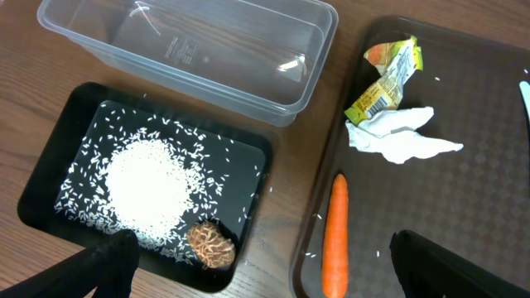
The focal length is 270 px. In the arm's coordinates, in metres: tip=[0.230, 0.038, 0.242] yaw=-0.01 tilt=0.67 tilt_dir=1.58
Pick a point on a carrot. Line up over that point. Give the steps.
Carrot: at (335, 273)
Going straight down, the gripper lands at: (268, 217)
Gap right in the picture ≈ 0.076 m
Gap up in the picture ≈ -0.059 m
Picture right, in the arm's axes = (cos(yaw), sin(yaw)) = (cos(-0.01), sin(-0.01)) = (1.000, -0.010)
Picture up, in the arm's axes = (-sin(yaw), cos(yaw)) = (0.010, 1.000)
Move = gap right × picture right + gap up × picture up = 0.076 × (1.000, -0.010) + (-0.059) × (0.010, 1.000) = (0.075, -0.060) m
New position = tip + move = (0.230, 0.038) + (0.075, -0.060) = (0.305, -0.022) m
Distance to move = √(0.075² + (-0.060)²) = 0.096 m
Lined up already (within 0.02 m)? 0.096 ≥ 0.02, so no
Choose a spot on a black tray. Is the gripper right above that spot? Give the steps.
Black tray: at (209, 281)
Going straight down, the gripper lands at: (268, 217)
Gap right in the picture ≈ -0.071 m
Gap up in the picture ≈ -0.075 m
Picture right, in the arm's axes = (cos(yaw), sin(yaw)) = (cos(-0.01), sin(-0.01)) = (1.000, -0.010)
Picture up, in the arm's axes = (-sin(yaw), cos(yaw)) = (0.010, 1.000)
Move = gap right × picture right + gap up × picture up = -0.071 × (1.000, -0.010) + (-0.075) × (0.010, 1.000) = (-0.072, -0.074) m
New position = tip + move = (0.230, 0.038) + (-0.072, -0.074) = (0.158, -0.036) m
Distance to move = √((-0.072)² + (-0.074)²) = 0.103 m
Lined up (within 0.02 m)? 0.103 ≥ 0.02, so no
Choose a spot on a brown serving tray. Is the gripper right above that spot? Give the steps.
Brown serving tray: at (453, 195)
Going straight down, the gripper lands at: (268, 217)
Gap right in the picture ≈ 0.233 m
Gap up in the picture ≈ 0.027 m
Picture right, in the arm's axes = (cos(yaw), sin(yaw)) = (cos(-0.01), sin(-0.01)) = (1.000, -0.010)
Picture up, in the arm's axes = (-sin(yaw), cos(yaw)) = (0.010, 1.000)
Move = gap right × picture right + gap up × picture up = 0.233 × (1.000, -0.010) + 0.027 × (0.010, 1.000) = (0.233, 0.025) m
New position = tip + move = (0.230, 0.038) + (0.233, 0.025) = (0.463, 0.063) m
Distance to move = √(0.233² + 0.025²) = 0.234 m
Lined up (within 0.02 m)? 0.234 ≥ 0.02, so no
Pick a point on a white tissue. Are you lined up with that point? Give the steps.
White tissue: at (385, 135)
Going straight down, the gripper lands at: (268, 217)
Gap right in the picture ≈ 0.141 m
Gap up in the picture ≈ 0.098 m
Picture right, in the arm's axes = (cos(yaw), sin(yaw)) = (cos(-0.01), sin(-0.01)) = (1.000, -0.010)
Picture up, in the arm's axes = (-sin(yaw), cos(yaw)) = (0.010, 1.000)
Move = gap right × picture right + gap up × picture up = 0.141 × (1.000, -0.010) + 0.098 × (0.010, 1.000) = (0.142, 0.097) m
New position = tip + move = (0.230, 0.038) + (0.142, 0.097) = (0.372, 0.135) m
Distance to move = √(0.142² + 0.097²) = 0.172 m
Lined up (within 0.02 m)? 0.172 ≥ 0.02, so no
